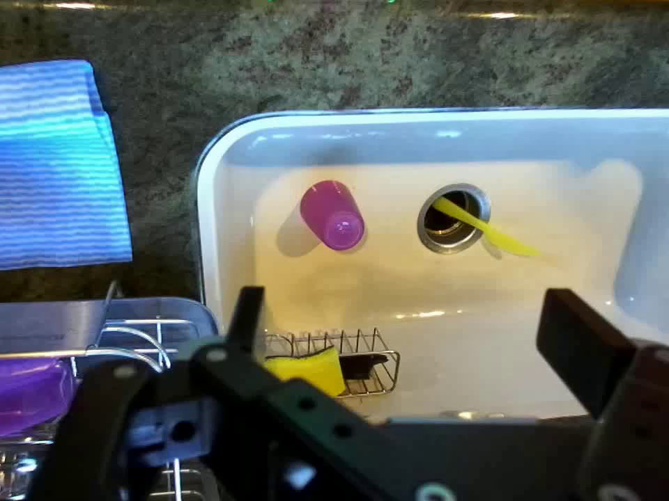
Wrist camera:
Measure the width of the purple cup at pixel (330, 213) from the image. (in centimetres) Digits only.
6.8

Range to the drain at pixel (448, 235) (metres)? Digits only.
0.778

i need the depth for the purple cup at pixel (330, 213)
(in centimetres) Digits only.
63.3

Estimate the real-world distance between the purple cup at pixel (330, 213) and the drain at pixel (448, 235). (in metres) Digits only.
0.237

